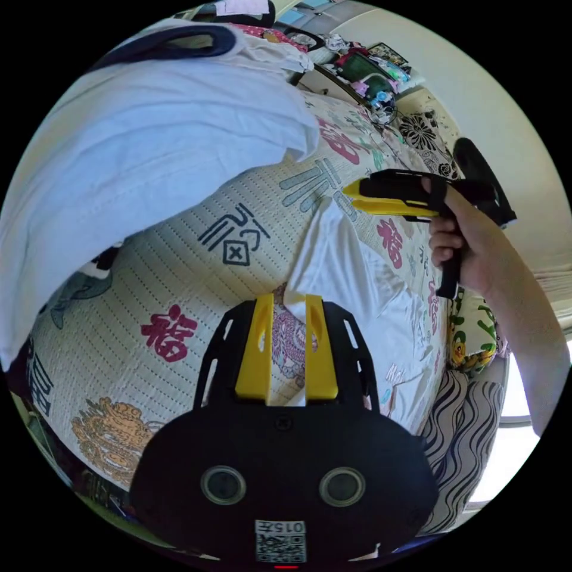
Input: Guess how far point (302, 277) is from the lens. A rough figure will do. Spell it out.
Output: Twenty centimetres.
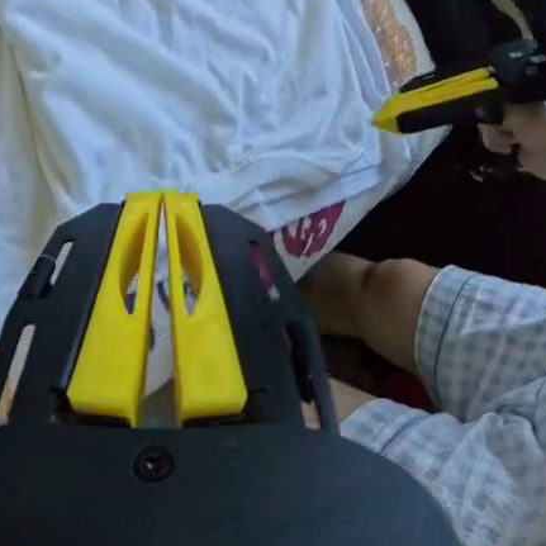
Input: Guess how far point (107, 153) is from the lens. A rough figure will do. Spell it out.
Output: Twenty-one centimetres.
